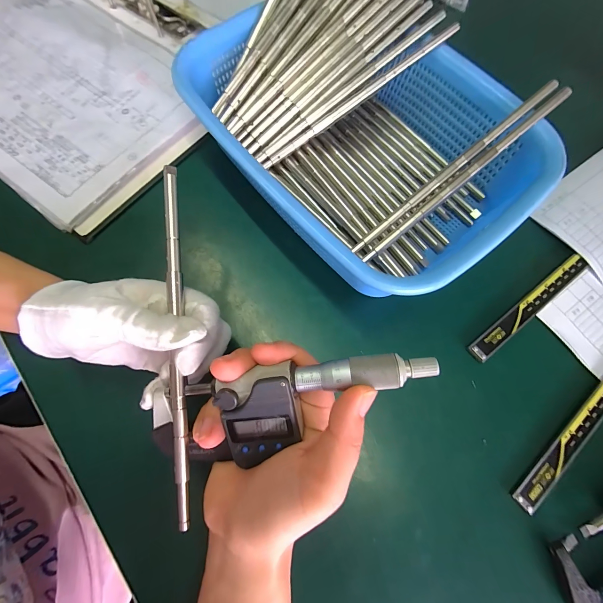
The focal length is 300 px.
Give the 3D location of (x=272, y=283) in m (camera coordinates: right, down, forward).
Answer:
(-0.028, -0.017, 0.284)

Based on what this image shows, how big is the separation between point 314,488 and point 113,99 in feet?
1.291

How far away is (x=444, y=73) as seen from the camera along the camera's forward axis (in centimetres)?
26.3

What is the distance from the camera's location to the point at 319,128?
0.267 m

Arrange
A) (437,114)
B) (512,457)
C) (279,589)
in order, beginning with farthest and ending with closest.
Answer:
1. (437,114)
2. (512,457)
3. (279,589)

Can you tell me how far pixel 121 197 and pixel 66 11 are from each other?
267 millimetres

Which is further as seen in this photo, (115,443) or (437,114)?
(437,114)

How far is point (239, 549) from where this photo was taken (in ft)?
0.476

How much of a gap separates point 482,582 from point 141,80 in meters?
0.528

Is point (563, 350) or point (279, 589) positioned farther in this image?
point (563, 350)

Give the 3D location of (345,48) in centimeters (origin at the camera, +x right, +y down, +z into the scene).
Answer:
(3.8, -22.1, 26.0)

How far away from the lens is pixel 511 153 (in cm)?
25.5

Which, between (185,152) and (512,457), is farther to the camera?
(185,152)

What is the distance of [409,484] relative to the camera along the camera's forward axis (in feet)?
0.736

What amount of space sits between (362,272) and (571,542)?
0.230m

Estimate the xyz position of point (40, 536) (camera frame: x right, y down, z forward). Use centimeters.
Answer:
(-21.0, 18.9, 24.0)

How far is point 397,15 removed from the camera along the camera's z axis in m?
0.257

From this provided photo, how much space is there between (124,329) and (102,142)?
9.23 inches

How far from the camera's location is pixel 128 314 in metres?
0.167

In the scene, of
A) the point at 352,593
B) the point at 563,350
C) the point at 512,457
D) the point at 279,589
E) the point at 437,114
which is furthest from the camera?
the point at 437,114

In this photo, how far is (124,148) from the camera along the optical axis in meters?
0.291

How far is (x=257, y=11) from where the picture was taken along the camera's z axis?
265mm
